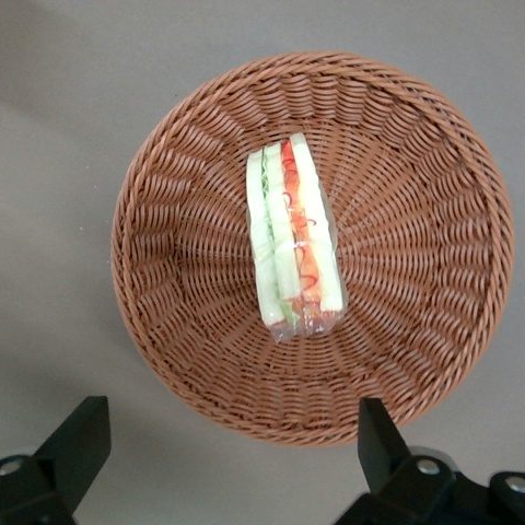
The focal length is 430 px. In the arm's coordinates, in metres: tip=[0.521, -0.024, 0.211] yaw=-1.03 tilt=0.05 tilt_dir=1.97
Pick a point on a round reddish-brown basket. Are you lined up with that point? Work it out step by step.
Round reddish-brown basket: at (415, 188)
Spot straight below the gripper: (264, 289)
Offset right in the image ~ 0.122 m
Offset up in the image ~ 0.084 m
Image right, in the arm's axes = (cos(yaw), sin(yaw)) = (cos(-1.03), sin(-1.03)) = (0.515, -0.857)
Image up, in the arm's axes = (-sin(yaw), cos(yaw)) = (0.857, 0.515)
Move = offset right * image right + offset up * image up = 0.122 * (0.515, -0.857) + 0.084 * (0.857, 0.515) = (0.135, -0.061) m
Target = tip + move = (0.521, -0.024) + (0.135, -0.061) = (0.656, -0.085) m
Length of the move = sqrt(0.135**2 + (-0.061)**2) = 0.148 m
Lined up (within 0.02 m)? 0.148 >= 0.02, so no
